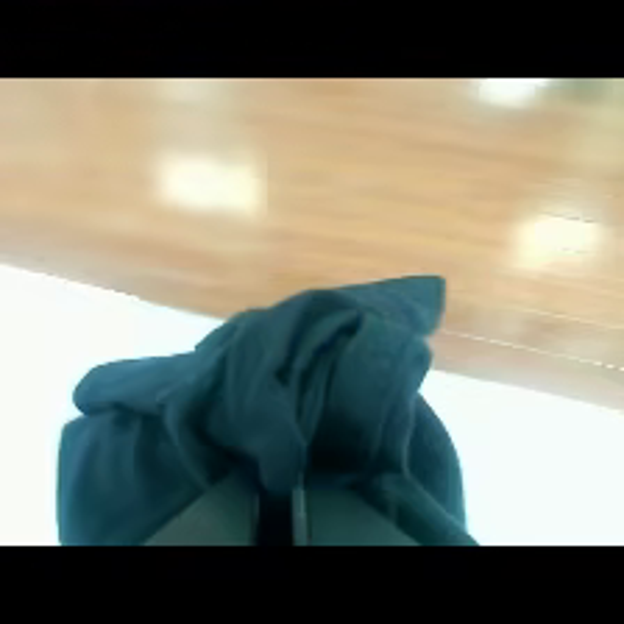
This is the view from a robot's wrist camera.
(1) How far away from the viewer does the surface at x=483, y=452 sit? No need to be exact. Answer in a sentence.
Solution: The surface at x=483, y=452 sits 67 centimeters from the camera.
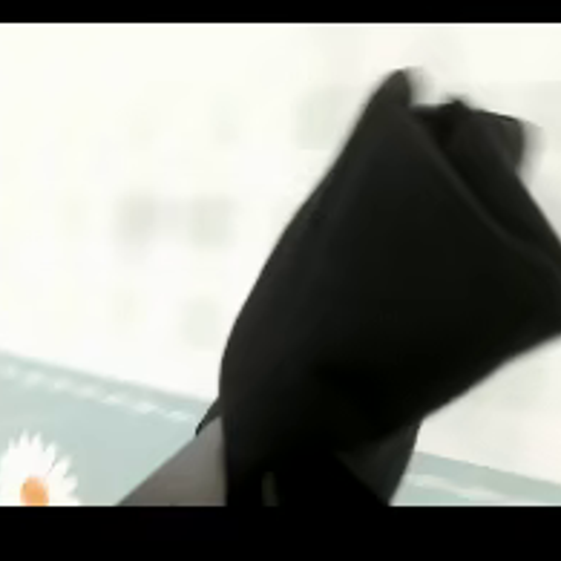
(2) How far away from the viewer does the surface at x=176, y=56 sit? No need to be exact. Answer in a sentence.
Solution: The surface at x=176, y=56 sits 54 centimeters from the camera.
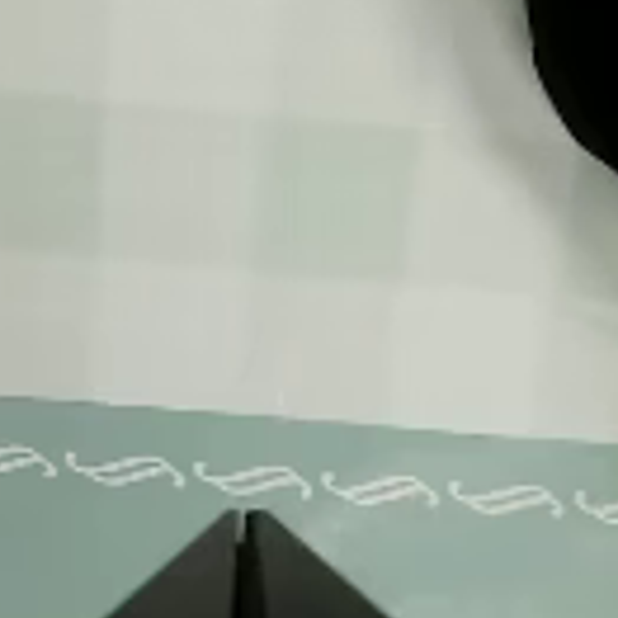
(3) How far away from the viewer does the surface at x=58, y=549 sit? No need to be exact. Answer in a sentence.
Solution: The surface at x=58, y=549 sits 32 centimeters from the camera.
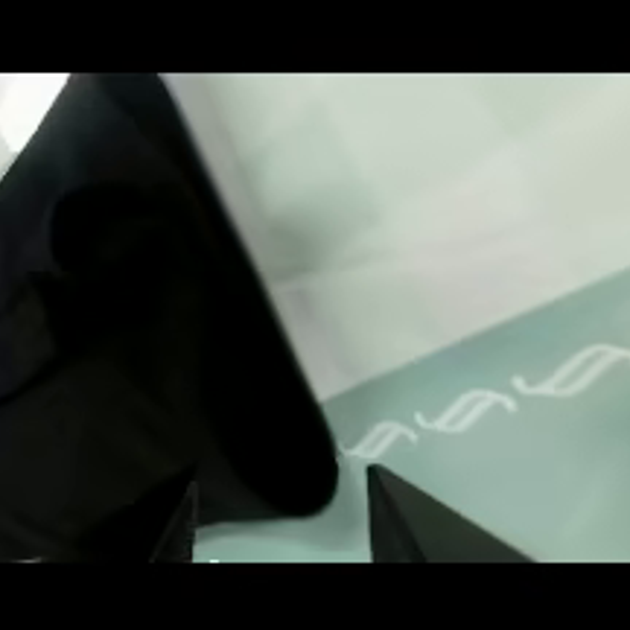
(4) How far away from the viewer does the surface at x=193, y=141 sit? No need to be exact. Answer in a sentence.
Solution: The surface at x=193, y=141 sits 24 centimeters from the camera.
